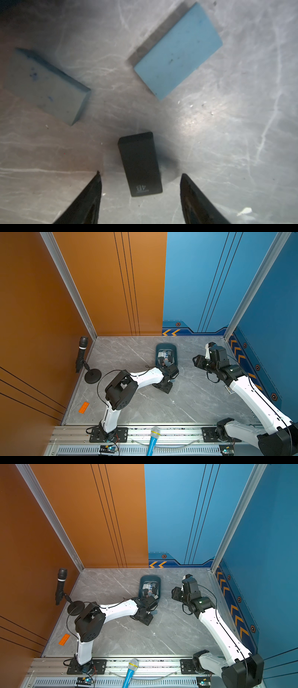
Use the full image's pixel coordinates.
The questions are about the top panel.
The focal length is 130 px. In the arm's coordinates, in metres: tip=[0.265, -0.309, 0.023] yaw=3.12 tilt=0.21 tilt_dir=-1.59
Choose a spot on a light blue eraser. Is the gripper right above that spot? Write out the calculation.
Light blue eraser: at (177, 52)
Where the gripper would land: (142, 180)
Error right in the picture ≈ 0.019 m
Error up in the picture ≈ 0.084 m
Picture right, in the arm's axes = (cos(yaw), sin(yaw)) = (cos(3.12), sin(3.12)) = (-1.000, 0.022)
Picture up, in the arm's axes = (-sin(yaw), cos(yaw)) = (-0.022, -1.000)
Move = error right × picture right + error up × picture up = 0.019 × (-1.000, 0.022) + 0.084 × (-0.022, -1.000) = (-0.021, -0.084) m
Goal = tip + move = (0.265, -0.309) + (-0.021, -0.084) = (0.244, -0.393) m
Distance to move = √((-0.021)² + (-0.084)²) = 0.087 m
Lined up (within 0.02 m)? 0.087 ≥ 0.02, so no
